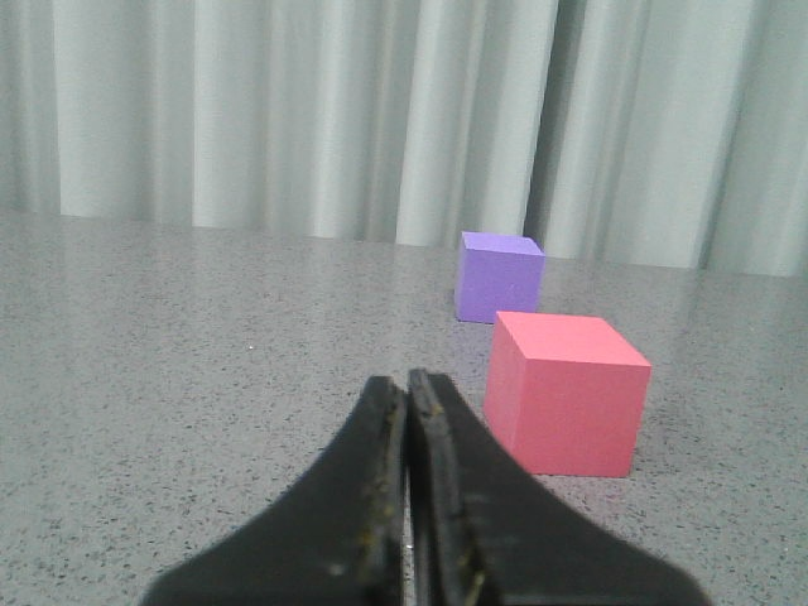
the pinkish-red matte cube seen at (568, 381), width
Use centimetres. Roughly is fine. 8
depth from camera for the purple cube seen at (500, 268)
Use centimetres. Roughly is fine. 48
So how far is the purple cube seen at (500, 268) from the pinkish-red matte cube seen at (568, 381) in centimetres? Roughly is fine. 20
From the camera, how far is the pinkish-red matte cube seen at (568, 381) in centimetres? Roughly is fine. 29
